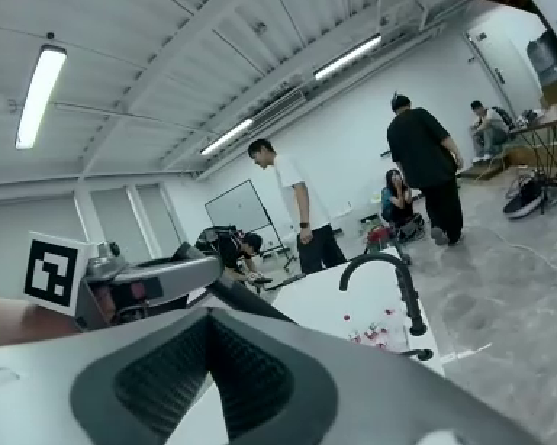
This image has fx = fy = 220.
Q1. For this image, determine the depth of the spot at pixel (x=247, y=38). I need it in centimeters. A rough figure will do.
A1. Roughly 203 cm.

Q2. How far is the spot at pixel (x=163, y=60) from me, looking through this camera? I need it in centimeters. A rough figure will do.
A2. Roughly 157 cm.

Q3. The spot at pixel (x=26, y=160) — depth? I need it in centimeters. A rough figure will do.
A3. Roughly 155 cm.

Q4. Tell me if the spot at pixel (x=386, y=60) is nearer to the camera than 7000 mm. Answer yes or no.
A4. Yes.

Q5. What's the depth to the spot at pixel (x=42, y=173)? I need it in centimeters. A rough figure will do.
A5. Roughly 183 cm.

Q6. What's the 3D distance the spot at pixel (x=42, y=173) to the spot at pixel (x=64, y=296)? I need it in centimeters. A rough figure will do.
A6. Roughly 352 cm.

